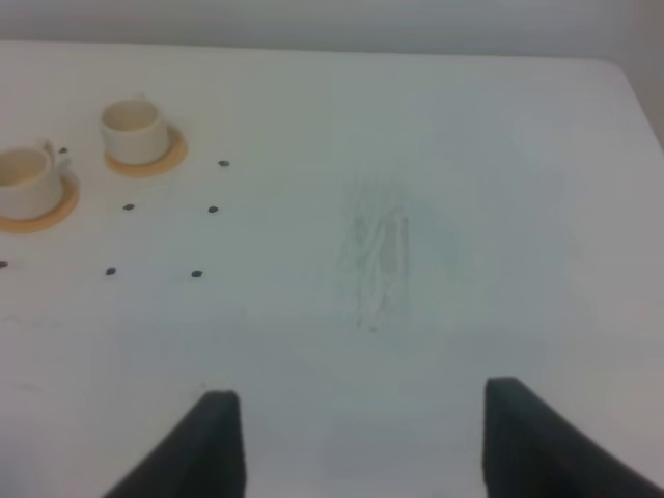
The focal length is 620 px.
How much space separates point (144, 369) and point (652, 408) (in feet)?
1.054

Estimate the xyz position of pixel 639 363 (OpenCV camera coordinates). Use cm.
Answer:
(20.2, 7.2, 41.2)

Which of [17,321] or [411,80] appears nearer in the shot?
[17,321]

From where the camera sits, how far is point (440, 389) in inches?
15.71

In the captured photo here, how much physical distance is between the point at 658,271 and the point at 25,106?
0.587 meters

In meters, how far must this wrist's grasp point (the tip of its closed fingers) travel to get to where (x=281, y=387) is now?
0.289

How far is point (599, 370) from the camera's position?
0.408 metres

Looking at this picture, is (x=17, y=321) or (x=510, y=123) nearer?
(x=17, y=321)

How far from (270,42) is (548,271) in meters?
0.440

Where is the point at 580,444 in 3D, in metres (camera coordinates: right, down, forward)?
(0.036, 0.027, 0.090)

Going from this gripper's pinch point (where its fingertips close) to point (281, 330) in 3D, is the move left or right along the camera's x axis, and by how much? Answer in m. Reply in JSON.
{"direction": "left", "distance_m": 0.038}

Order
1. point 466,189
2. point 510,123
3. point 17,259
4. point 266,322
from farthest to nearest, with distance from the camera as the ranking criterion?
point 510,123 → point 466,189 → point 17,259 → point 266,322

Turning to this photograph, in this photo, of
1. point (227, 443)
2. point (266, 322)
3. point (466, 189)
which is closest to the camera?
point (227, 443)

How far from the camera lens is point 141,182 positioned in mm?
543

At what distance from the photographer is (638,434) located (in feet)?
1.239

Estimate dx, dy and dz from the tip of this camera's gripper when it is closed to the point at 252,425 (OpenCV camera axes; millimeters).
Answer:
(-52, 75, 263)

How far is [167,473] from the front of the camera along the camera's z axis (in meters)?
0.087

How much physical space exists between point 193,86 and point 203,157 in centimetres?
11.8

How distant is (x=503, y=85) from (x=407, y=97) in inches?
3.97

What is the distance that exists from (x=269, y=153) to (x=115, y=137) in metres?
0.131

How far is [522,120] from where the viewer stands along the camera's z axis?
0.598 metres

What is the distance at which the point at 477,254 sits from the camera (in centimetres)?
47.9

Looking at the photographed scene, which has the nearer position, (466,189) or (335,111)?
(466,189)

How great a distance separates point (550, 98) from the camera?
62.4 centimetres

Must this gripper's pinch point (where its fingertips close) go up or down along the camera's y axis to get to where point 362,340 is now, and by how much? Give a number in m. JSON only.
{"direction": "down", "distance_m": 0.029}

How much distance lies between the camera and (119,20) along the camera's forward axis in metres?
0.725

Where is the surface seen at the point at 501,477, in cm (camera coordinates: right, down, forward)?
(2.9, 3.8, 10.7)
